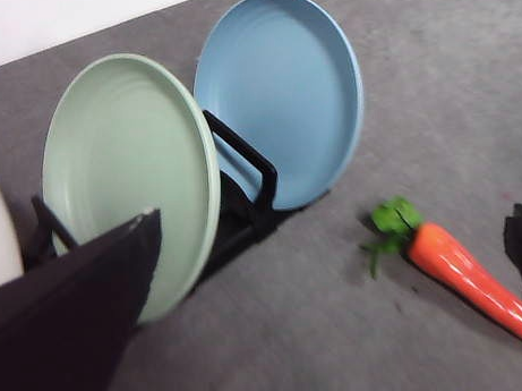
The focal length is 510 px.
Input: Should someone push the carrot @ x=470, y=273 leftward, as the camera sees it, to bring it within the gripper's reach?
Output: Yes
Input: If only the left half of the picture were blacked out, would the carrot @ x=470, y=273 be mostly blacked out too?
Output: No
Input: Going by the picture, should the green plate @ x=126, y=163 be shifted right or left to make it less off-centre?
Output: Right
